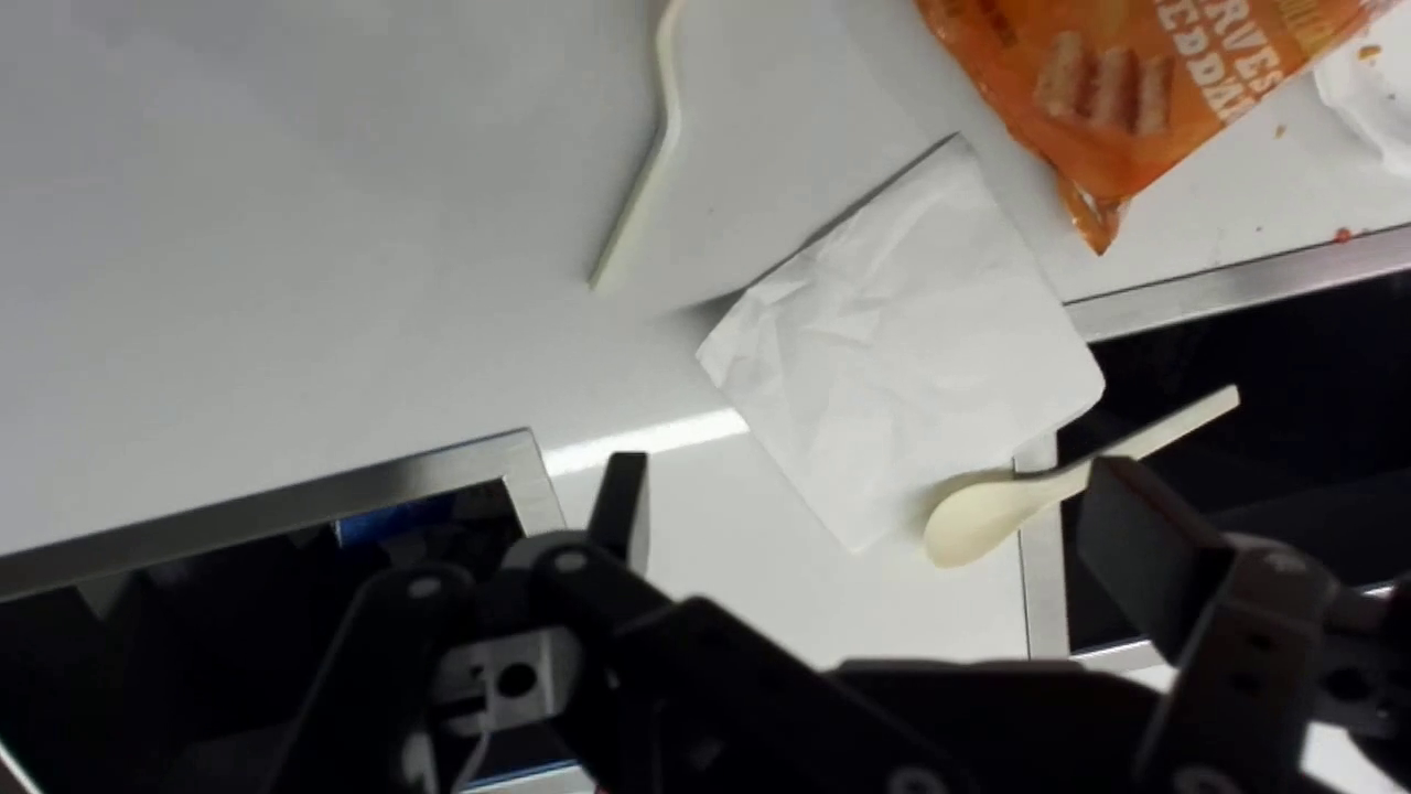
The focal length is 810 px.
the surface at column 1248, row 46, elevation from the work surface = 0.077 meters.
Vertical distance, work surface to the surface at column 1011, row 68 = 0.036 meters.
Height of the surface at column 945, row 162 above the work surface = 0.000 meters.
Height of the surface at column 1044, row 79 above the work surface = 0.041 meters.
